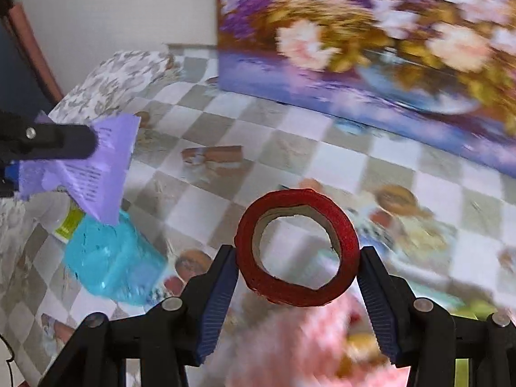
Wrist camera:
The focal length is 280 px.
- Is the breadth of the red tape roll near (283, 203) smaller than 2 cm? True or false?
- False
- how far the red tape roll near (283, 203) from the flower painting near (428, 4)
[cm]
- ~29.5 cm
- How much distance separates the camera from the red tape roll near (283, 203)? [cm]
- ~12.7 cm
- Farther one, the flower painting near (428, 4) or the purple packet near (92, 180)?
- The flower painting
